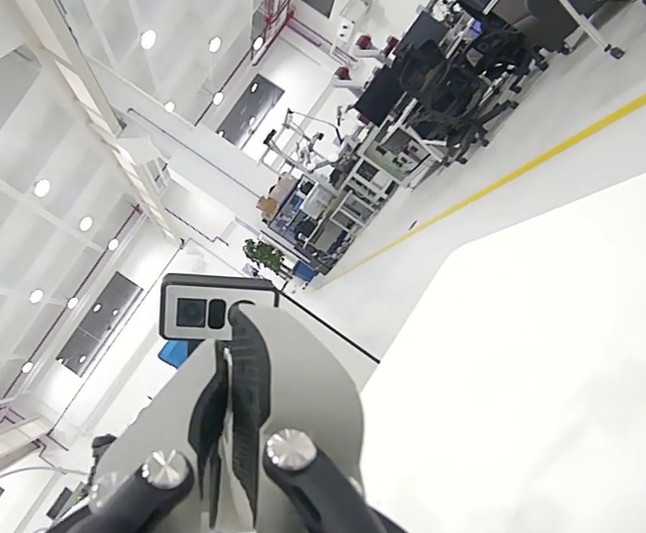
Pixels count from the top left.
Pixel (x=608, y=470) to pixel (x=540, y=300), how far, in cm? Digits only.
19.9
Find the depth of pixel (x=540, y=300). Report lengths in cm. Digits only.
46.0
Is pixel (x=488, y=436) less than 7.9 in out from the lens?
No
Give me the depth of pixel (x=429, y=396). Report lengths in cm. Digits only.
53.2
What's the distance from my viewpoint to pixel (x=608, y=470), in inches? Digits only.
11.1
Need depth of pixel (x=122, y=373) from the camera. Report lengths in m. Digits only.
6.285
